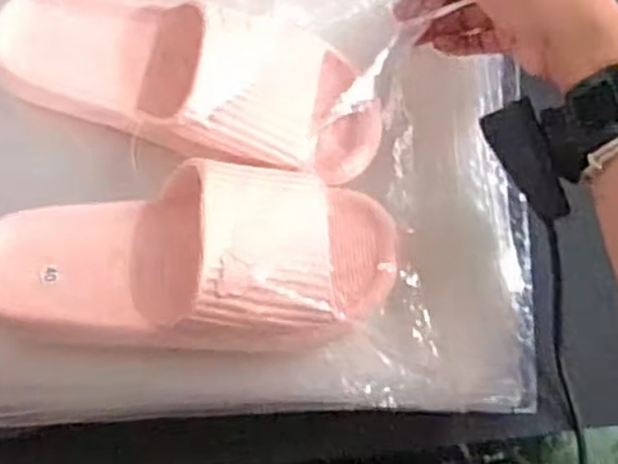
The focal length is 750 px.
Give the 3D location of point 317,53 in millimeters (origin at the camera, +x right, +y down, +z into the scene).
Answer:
(4, -115, 492)

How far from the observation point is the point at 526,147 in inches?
17.58

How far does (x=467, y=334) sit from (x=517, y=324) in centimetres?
3.4

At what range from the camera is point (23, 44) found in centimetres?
47.6

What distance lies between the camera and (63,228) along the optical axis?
44.5 centimetres

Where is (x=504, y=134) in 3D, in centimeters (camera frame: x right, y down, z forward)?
(10.8, -5.5, 45.1)

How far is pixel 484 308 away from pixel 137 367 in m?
0.220

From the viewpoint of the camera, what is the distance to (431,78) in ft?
1.677

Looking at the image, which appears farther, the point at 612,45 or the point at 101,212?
the point at 101,212

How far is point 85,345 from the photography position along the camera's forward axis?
1.408 feet

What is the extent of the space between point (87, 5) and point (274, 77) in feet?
0.457

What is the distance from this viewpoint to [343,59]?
50.0cm

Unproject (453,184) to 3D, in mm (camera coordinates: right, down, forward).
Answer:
(90, -30, 504)

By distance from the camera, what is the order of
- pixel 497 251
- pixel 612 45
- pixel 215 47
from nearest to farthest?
pixel 612 45 < pixel 215 47 < pixel 497 251

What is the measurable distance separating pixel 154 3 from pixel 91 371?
24.7 centimetres

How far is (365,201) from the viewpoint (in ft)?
1.556

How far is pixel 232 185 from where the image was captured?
0.420 m

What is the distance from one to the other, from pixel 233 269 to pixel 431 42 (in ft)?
0.719

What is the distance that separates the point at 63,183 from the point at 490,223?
280 millimetres

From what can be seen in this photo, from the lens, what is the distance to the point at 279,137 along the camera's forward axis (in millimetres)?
459

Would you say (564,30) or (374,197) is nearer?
(564,30)

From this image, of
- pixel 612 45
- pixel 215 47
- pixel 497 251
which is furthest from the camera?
pixel 497 251

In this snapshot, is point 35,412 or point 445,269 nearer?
point 35,412
